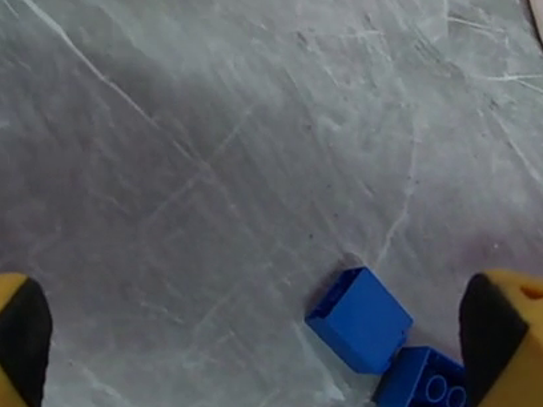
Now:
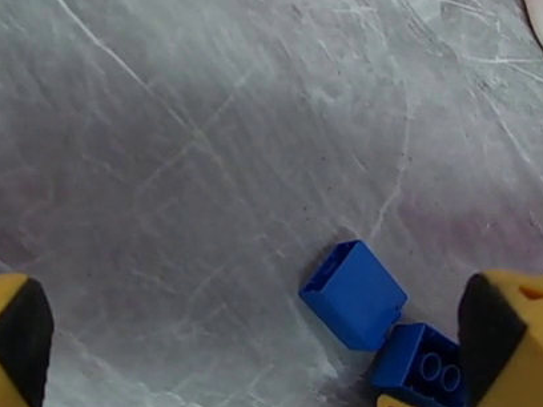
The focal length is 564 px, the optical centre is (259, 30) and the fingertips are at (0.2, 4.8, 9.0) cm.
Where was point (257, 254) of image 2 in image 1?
[263, 283]
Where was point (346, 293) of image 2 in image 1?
[352, 318]
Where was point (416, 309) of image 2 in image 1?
[422, 332]
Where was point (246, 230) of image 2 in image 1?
[252, 260]
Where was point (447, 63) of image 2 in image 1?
[455, 83]
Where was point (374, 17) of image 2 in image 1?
[381, 41]
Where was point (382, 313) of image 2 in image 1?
[388, 337]
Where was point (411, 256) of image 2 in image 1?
[418, 279]
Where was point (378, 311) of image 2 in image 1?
[384, 335]
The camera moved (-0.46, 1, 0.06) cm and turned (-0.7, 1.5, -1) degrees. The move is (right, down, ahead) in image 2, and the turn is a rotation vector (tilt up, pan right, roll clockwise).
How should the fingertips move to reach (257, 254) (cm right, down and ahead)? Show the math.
Same point in image 1: (263, 283)
Lens distortion: too large to triangulate
Depth ≈ 20.7 cm
Right of the camera ≈ -0.1 cm
Down from the camera ≈ 8.7 cm
Offset = (right, down, depth) - fingertips = (-0.1, 8.7, 20.7) - (0.2, 4.8, 9.0) = (-0.3, 3.9, 11.7) cm
Between the fingers? no
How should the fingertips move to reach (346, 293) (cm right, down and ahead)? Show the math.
Same point in image 1: (352, 318)
Lens distortion: too large to triangulate
Depth ≈ 20.2 cm
Right of the camera ≈ 3.4 cm
Down from the camera ≈ 10.4 cm
Offset = (right, down, depth) - fingertips = (3.4, 10.4, 20.2) - (0.2, 4.8, 9.0) = (3.2, 5.6, 11.2) cm
Between the fingers? no
